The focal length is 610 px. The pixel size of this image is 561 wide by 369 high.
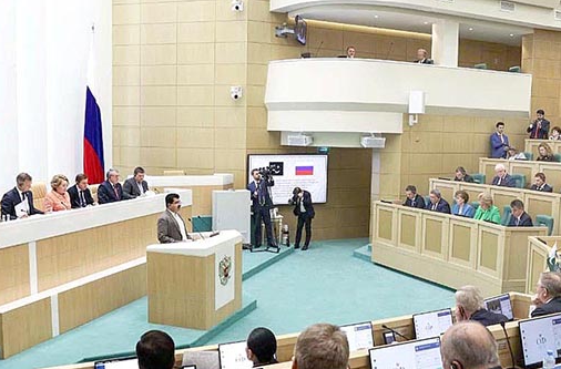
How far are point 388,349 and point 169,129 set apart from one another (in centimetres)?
1015

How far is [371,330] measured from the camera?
3763 mm

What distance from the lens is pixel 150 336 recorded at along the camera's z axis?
9.63ft

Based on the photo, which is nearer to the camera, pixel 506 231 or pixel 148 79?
pixel 506 231

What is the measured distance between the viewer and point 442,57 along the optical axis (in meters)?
12.3

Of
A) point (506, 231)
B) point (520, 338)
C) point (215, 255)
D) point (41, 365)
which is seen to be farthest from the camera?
point (506, 231)

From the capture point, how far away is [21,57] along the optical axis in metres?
10.2

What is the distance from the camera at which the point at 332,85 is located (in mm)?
11220

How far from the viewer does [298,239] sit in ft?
39.5

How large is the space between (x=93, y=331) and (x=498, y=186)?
6789 millimetres

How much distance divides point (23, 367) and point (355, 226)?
9.25m

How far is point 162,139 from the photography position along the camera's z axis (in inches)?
502

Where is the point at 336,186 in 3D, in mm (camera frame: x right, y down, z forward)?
(1231, 49, 13312)

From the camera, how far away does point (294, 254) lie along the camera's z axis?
37.9 feet

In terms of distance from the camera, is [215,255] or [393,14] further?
[393,14]

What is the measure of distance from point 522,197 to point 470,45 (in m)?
6.82

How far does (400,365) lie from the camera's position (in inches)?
125

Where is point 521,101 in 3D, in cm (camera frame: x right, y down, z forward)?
(512, -176, 1276)

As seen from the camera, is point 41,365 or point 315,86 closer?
point 41,365

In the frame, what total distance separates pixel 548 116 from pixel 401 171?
4.73m

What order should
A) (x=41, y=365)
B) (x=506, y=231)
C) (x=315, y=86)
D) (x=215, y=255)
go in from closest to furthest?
(x=41, y=365) → (x=215, y=255) → (x=506, y=231) → (x=315, y=86)

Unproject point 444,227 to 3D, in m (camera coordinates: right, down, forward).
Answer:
(2.47, 0.65, 9.11)

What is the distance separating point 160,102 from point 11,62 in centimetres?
345
